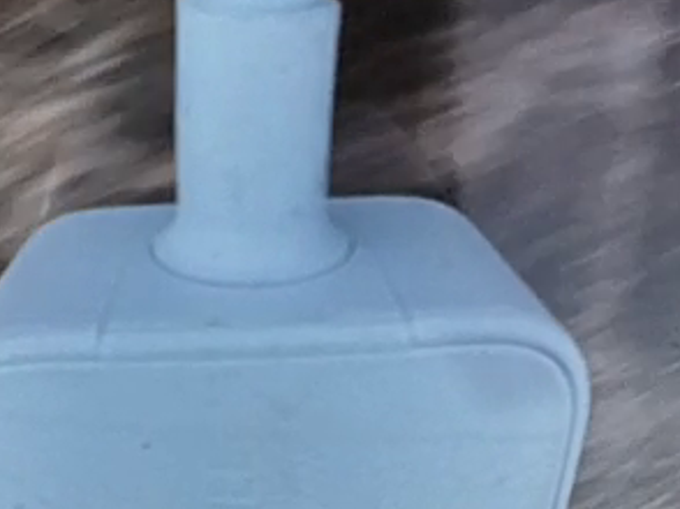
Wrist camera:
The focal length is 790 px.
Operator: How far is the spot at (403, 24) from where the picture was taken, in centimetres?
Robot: Roughly 6.6 cm
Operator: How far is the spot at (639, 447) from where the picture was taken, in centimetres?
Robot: Roughly 9.1 cm
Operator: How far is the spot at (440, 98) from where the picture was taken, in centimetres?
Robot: Roughly 6.9 cm
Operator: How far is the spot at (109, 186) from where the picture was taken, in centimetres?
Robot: Roughly 6.7 cm
